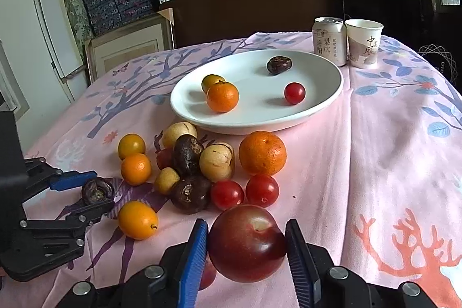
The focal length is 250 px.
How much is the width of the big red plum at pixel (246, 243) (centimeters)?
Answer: 4cm
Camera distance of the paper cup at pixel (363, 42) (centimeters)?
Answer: 36cm
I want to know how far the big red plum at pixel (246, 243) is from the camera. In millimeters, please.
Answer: 106mm
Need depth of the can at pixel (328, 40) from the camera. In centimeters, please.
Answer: 39cm
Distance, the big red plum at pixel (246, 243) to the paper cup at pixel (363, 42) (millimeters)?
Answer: 410mm
